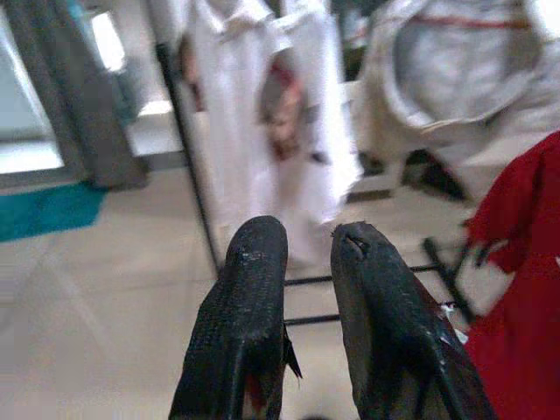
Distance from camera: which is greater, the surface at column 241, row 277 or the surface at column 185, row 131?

surface at column 185, row 131

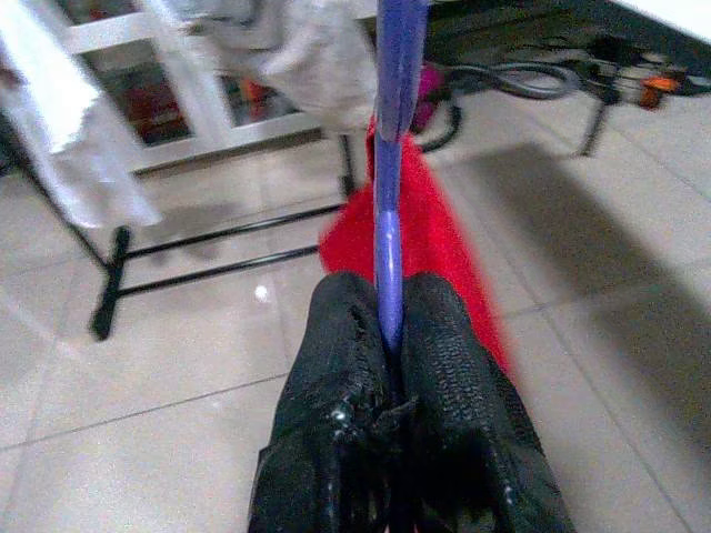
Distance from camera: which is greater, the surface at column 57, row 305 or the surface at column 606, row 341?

surface at column 57, row 305

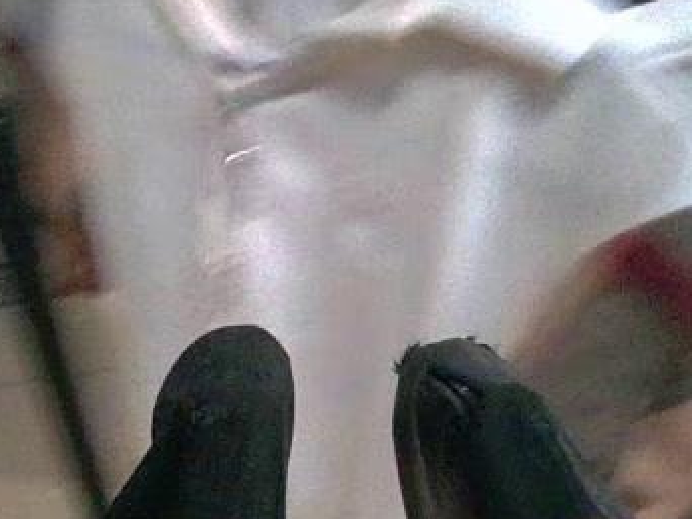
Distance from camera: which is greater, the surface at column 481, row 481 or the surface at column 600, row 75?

surface at column 600, row 75

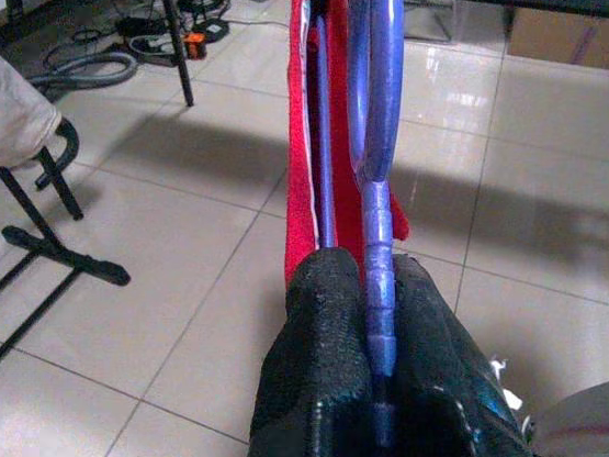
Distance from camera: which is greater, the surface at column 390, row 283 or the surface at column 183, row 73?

surface at column 183, row 73

